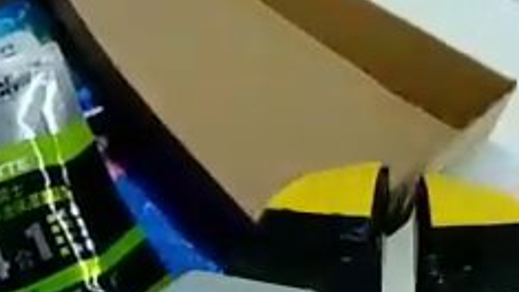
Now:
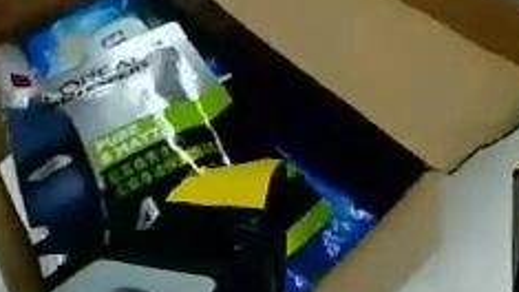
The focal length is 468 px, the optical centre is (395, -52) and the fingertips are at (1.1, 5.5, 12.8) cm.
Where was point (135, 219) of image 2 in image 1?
out of view
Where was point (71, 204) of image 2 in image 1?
out of view
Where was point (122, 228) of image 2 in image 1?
out of view
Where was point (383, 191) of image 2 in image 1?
[240, 253]
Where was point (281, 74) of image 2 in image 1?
[139, 116]
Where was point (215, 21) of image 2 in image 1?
[89, 46]
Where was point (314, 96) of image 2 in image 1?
[166, 145]
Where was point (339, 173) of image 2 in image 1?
[198, 231]
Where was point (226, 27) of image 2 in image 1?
[97, 56]
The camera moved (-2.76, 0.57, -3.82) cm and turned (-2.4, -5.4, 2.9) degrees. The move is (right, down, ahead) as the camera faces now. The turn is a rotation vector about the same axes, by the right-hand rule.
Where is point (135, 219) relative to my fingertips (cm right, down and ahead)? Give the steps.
Same point in image 1: out of view, so can't triangulate
Depth by eye ≈ 13.8 cm
Right of the camera ≈ -10.1 cm
Down from the camera ≈ 10.5 cm
Offset = (right, down, depth) - fingertips = (-10.1, 10.5, 13.8) - (1.1, 5.5, 12.8) = (-11.2, 5.0, 1.0) cm
Would closing now pinch that exact spot? no
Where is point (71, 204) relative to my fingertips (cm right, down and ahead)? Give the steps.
Same point in image 1: out of view, so can't triangulate
Depth by eye ≈ 13.6 cm
Right of the camera ≈ -13.3 cm
Down from the camera ≈ 10.5 cm
Offset = (right, down, depth) - fingertips = (-13.3, 10.5, 13.6) - (1.1, 5.5, 12.8) = (-14.4, 5.0, 0.8) cm
Would closing now pinch that exact spot? no
